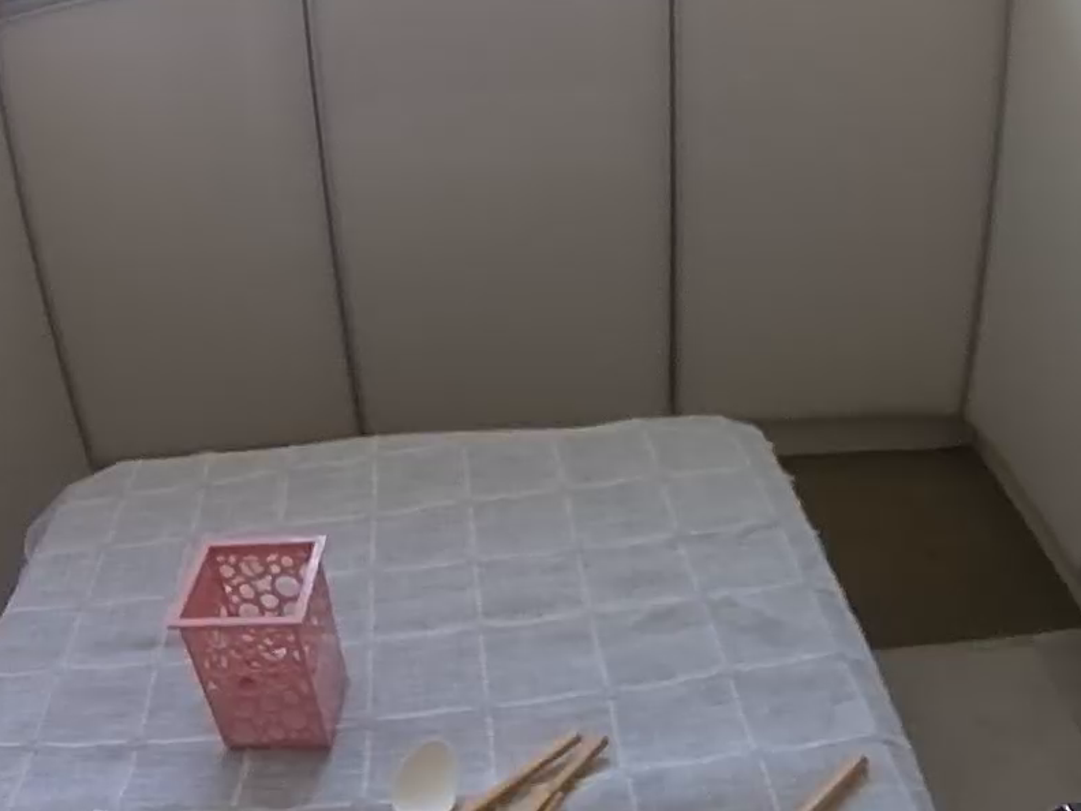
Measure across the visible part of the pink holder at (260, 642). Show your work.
Actual size ≈ 11.8 cm
Edges: (250, 541), (263, 749)
Size in the image = sqrt((263 - 250)^2 + (749 - 541)^2) = 208 px
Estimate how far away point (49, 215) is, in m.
1.039
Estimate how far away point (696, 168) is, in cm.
108.4
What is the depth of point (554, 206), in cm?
109.9
